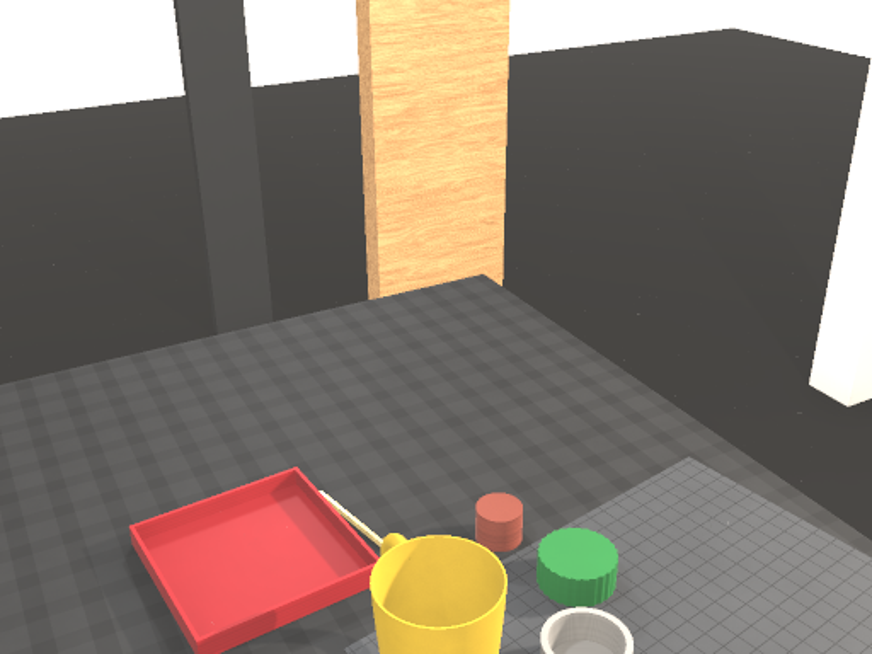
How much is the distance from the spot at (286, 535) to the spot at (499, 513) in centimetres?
14.7
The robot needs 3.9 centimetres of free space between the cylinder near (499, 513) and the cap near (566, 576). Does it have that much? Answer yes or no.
no
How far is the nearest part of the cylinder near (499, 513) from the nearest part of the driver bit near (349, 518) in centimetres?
5.9
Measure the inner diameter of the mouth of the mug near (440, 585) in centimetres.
7.0
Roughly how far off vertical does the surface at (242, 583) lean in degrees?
90
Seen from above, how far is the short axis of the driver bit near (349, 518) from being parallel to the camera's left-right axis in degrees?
40
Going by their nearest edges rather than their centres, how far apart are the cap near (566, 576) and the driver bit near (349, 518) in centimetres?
10.1
